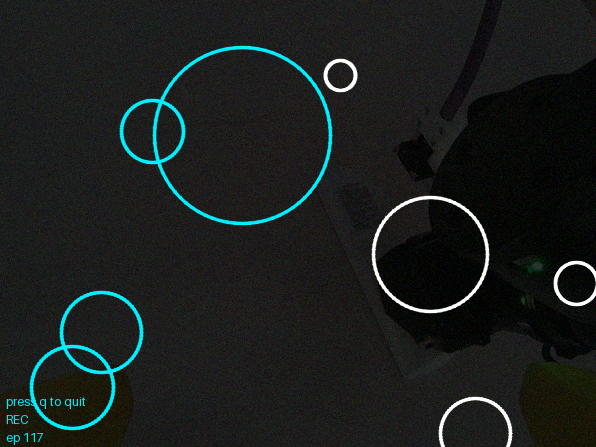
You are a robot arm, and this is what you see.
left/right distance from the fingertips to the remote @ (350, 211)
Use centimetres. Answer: 2.3 to the right
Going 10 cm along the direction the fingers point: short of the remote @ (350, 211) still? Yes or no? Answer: Yes
